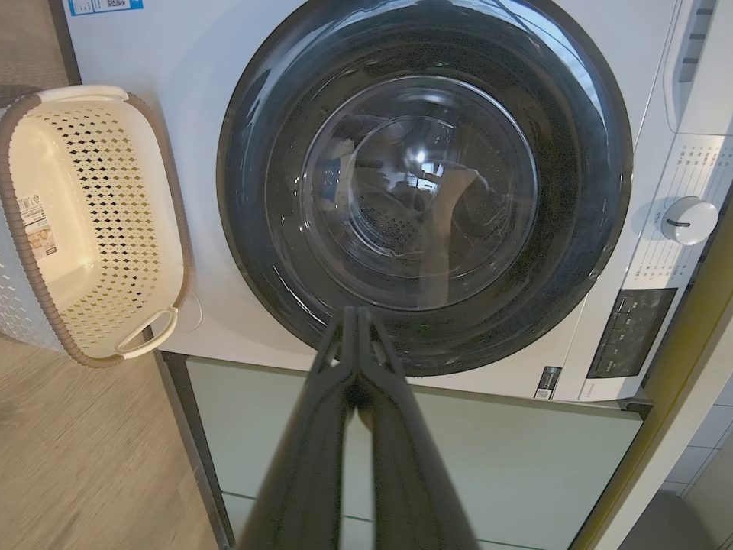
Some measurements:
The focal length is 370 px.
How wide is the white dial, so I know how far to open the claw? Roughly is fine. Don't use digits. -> Six centimetres.
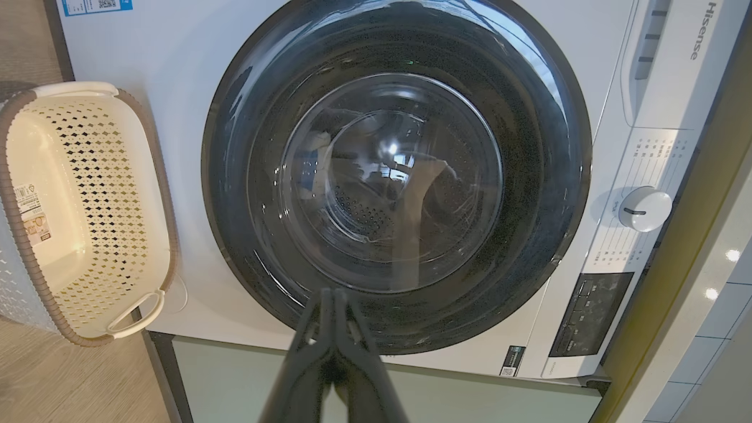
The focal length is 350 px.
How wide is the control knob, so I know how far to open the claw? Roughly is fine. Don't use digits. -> Six centimetres.
